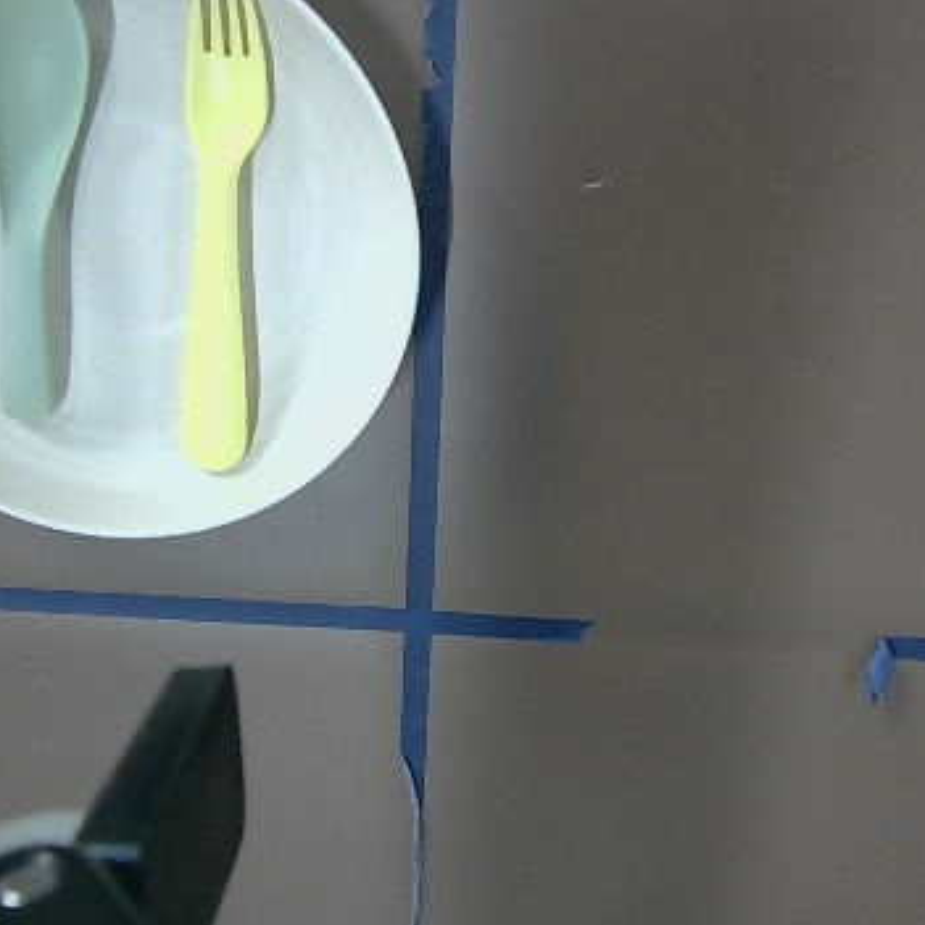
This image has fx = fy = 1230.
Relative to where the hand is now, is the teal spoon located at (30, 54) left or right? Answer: That's left.
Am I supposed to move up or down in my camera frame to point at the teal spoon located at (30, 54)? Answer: Go up to aim at the teal spoon located at (30, 54).
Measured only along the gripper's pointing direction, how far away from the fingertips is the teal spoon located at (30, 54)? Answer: I'd say 23.8 centimeters.
